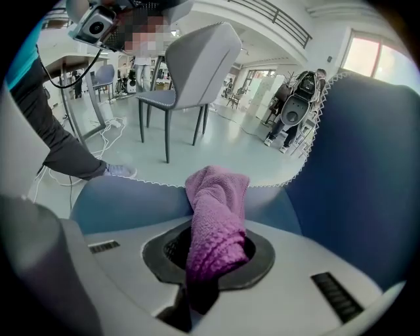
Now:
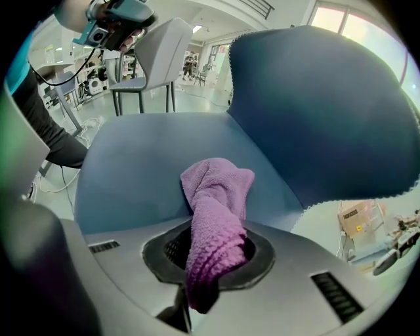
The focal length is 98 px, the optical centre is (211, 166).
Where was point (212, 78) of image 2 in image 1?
[245, 102]
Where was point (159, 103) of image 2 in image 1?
[190, 120]
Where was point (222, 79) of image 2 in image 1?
[255, 105]
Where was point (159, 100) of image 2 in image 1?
[190, 117]
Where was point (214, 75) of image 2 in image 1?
[248, 100]
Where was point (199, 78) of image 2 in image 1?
[232, 100]
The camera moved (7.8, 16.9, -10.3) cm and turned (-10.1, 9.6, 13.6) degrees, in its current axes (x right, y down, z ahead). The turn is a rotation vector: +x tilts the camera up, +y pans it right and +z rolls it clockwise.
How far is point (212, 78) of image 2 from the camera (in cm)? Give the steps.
Same point in image 1: (245, 102)
Lens distortion: too large to triangulate
Depth ≈ 392.8 cm
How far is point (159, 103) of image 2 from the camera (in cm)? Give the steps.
Same point in image 1: (190, 120)
Lens distortion: too large to triangulate
Depth ≈ 122.1 cm
